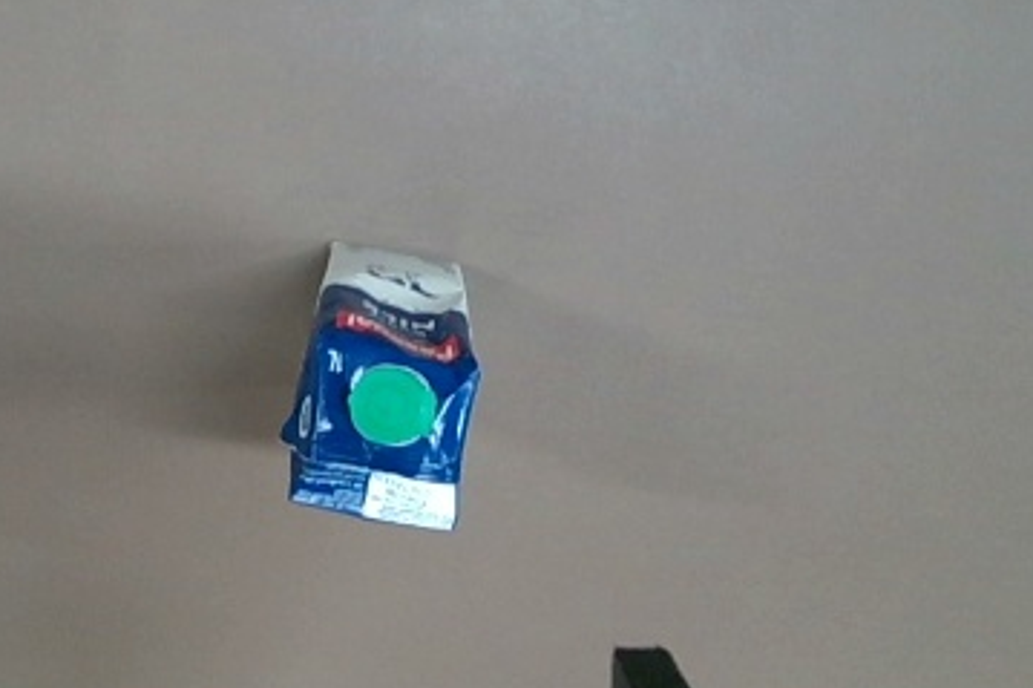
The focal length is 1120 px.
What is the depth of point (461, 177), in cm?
63.1
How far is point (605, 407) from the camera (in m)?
0.653
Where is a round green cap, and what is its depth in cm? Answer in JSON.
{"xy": [392, 401], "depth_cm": 44.2}
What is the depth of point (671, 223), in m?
0.636
